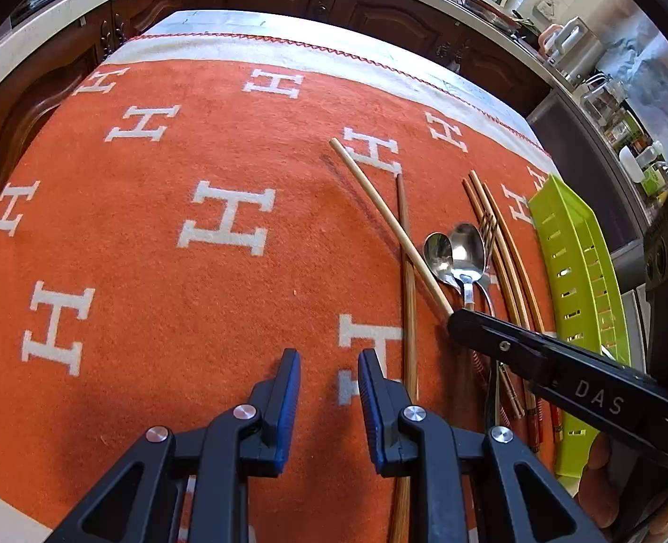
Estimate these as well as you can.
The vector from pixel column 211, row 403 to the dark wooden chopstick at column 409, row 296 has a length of 116 mm.
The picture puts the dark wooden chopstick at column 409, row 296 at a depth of 159 mm.
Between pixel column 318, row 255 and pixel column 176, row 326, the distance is 82 mm.
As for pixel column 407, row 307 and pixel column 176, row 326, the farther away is pixel column 407, row 307.
